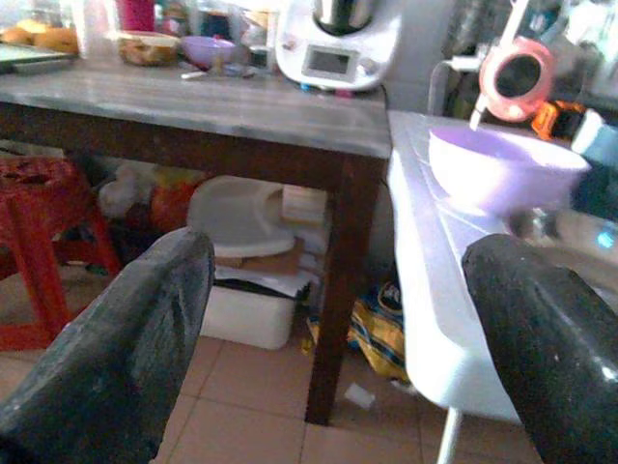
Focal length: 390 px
As the crow flies, the surface at (124, 109) to the surface at (189, 139) is 103 mm.
Measured point to point, the surface at (475, 294) and the surface at (482, 25) are 1028 mm apart.
The z-distance from the camera to the surface at (124, 109) is 591 mm.
